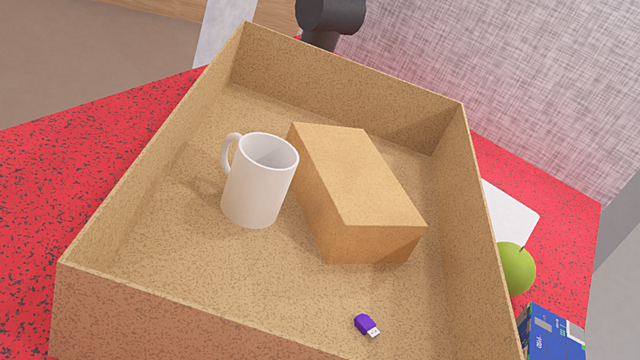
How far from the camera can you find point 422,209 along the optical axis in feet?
2.793

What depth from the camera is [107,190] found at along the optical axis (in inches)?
25.81

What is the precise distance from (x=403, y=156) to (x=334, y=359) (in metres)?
0.584

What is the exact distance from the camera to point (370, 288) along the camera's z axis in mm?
671

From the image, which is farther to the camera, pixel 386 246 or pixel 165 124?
pixel 386 246

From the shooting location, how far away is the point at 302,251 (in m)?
0.680

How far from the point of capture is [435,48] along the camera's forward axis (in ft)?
3.746

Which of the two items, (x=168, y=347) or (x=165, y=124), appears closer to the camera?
(x=168, y=347)

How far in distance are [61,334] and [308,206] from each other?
353mm

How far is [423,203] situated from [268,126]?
280 millimetres

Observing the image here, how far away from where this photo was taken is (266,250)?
2.163 ft

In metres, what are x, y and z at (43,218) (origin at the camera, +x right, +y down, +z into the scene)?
(-0.302, 0.041, 0.589)

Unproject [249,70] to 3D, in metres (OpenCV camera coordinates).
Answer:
(-0.124, -0.191, 0.946)

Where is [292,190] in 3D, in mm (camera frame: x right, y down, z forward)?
(-39, 15, 773)

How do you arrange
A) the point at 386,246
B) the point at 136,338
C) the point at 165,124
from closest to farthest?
the point at 136,338
the point at 165,124
the point at 386,246

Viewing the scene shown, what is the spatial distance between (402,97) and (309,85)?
163mm

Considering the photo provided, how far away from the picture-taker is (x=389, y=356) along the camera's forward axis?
0.596m

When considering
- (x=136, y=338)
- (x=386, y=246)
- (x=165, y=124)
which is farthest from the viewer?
(x=386, y=246)

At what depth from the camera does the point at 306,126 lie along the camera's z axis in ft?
2.590

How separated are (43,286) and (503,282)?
46.4 centimetres

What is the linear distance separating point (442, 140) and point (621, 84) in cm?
35.7

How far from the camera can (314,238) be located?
0.707 metres
